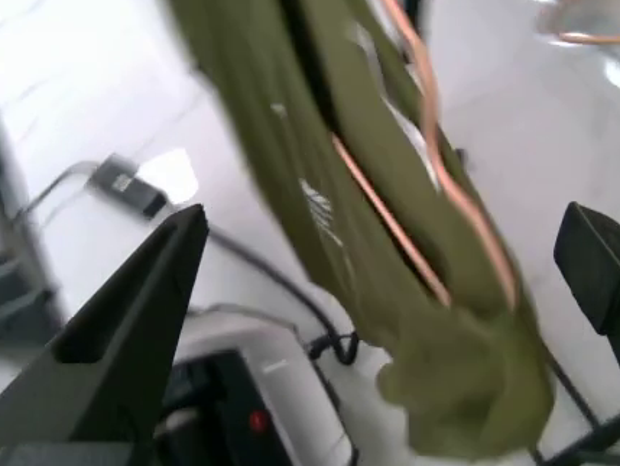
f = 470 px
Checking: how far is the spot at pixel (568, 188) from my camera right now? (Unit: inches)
Measured from the camera, the spot at pixel (568, 188) is 45.0in away.

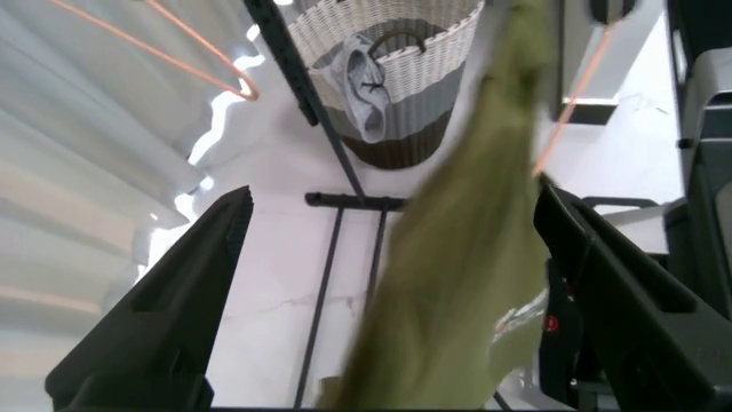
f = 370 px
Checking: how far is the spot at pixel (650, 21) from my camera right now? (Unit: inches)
Measured from the camera, the spot at pixel (650, 21) is 32.2in away.

